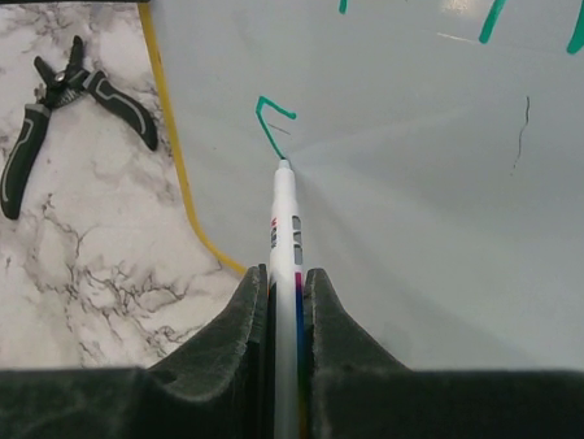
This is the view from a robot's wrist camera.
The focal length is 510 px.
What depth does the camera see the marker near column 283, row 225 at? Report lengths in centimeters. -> 16.7
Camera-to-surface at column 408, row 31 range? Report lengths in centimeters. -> 13.5
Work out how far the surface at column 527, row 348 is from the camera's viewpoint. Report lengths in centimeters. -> 17.4
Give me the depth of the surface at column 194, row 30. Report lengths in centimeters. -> 19.2
